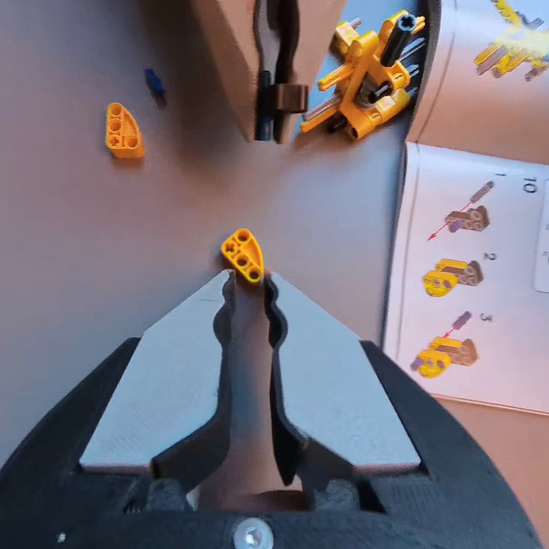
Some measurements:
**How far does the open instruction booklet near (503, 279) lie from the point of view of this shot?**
16.7 cm

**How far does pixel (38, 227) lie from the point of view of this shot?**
15.2 cm

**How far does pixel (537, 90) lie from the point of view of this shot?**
16.8 cm

